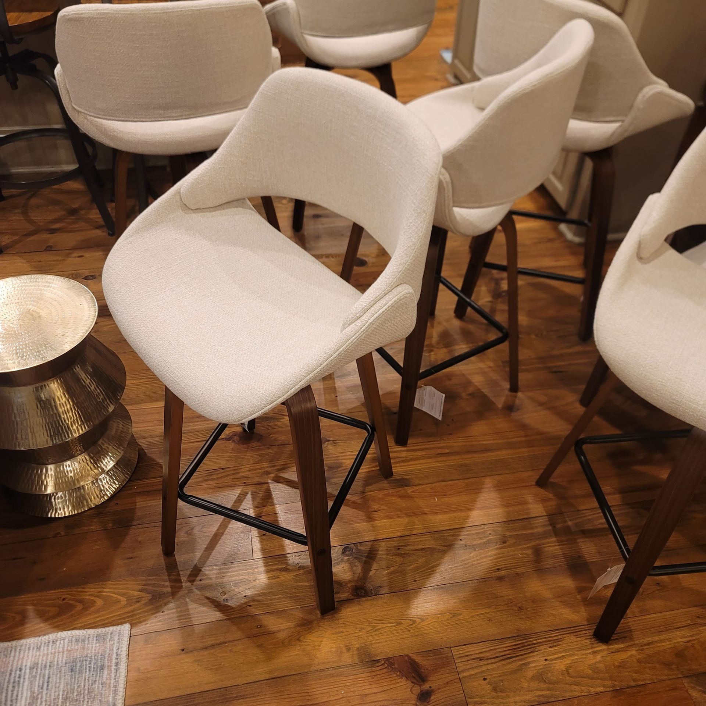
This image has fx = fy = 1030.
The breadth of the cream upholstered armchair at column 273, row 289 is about 2.0 feet.
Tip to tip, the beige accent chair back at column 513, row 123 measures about 1.8 feet.
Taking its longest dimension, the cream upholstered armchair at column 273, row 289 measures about 3.4 feet.
